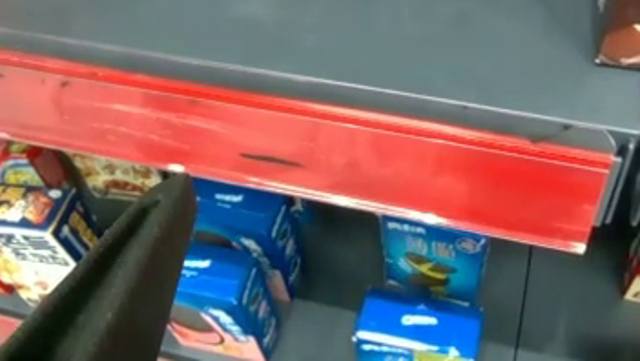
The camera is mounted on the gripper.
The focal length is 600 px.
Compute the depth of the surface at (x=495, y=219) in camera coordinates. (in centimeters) Somewhere near 22.7 cm.
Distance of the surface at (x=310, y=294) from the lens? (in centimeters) Maybe 62.2 cm.
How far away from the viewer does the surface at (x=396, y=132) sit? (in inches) About 8.7 in from the camera.
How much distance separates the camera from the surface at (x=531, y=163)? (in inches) 8.2 in, roughly.
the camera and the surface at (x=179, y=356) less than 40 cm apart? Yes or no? No.
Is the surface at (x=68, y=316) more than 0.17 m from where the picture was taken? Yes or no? No.
